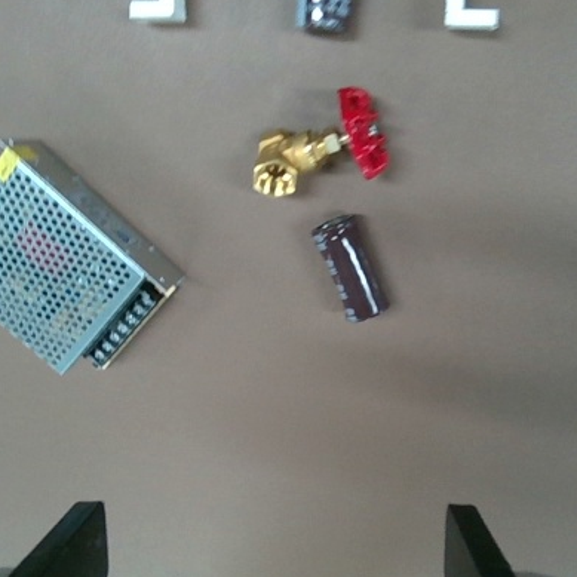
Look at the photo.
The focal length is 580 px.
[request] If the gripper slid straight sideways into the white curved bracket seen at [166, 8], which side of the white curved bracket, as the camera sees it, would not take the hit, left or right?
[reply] left
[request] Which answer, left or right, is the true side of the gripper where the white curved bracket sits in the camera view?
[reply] left
